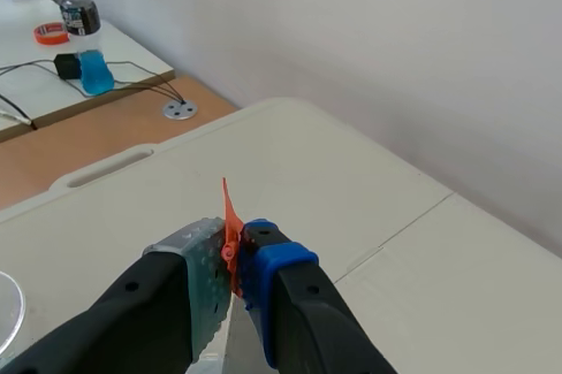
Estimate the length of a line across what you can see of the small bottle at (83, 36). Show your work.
True span: about 5.7 cm
Endpoints: (71, 40), (99, 33)
Apparent span = sqrt((99 - 71)^2 + (40 - 33)^2) = 29 px
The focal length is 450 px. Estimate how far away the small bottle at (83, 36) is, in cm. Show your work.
Depth = focal length * true span / apparent span = 450 * 5.7 / 29 = 88.4 cm
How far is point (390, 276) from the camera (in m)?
0.411
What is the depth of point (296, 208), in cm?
46.6
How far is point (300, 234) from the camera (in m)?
0.443
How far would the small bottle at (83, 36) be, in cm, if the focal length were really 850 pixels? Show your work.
Depth = focal length * true span / apparent span = 850 * 5.7 / 29 = 167.1 cm
